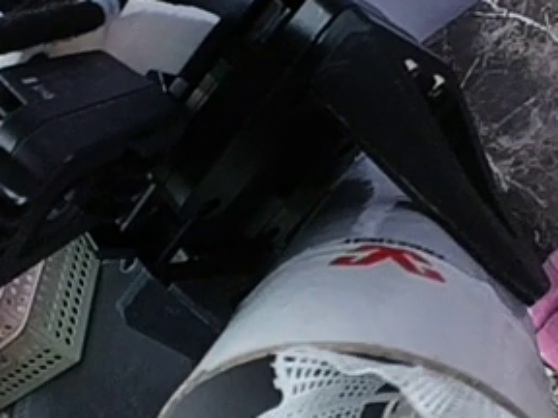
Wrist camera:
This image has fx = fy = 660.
Question: How far is point (272,8) away from point (320,66)?
A: 2.6 centimeters
B: 5.6 centimeters
Answer: A

Question: How far is point (237,221) away from point (479,411)?
A: 10.3 centimeters
B: 14.7 centimeters
Answer: A

Question: How far is point (324,33) away from point (535,242)?
A: 63.9 centimeters
B: 29.9 centimeters
C: 14.0 centimeters
D: 6.5 centimeters
Answer: B

Question: Checking: how far is point (272,8) from my camera right now?
A: 10.4 centimeters
B: 15.8 centimeters
Answer: B

Question: Which is closer to where the photo was taken from, point (535,242) or point (479,411)?
A: point (479,411)
B: point (535,242)
Answer: A

